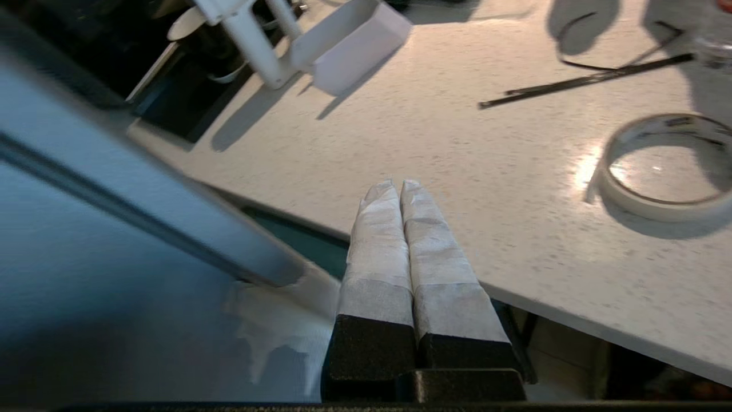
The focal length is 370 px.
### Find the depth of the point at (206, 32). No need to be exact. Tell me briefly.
Maybe 626 millimeters.

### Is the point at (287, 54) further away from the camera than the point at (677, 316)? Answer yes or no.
yes

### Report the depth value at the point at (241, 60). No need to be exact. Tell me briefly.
It's about 684 millimeters away.

